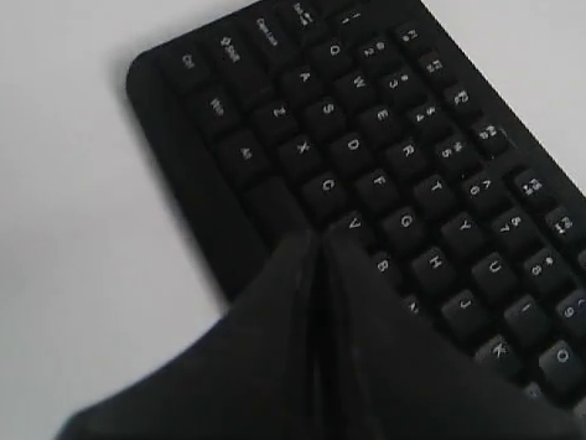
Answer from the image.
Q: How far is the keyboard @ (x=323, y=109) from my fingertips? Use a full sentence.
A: The keyboard @ (x=323, y=109) is located 0.146 m from the end effector's fingertips.
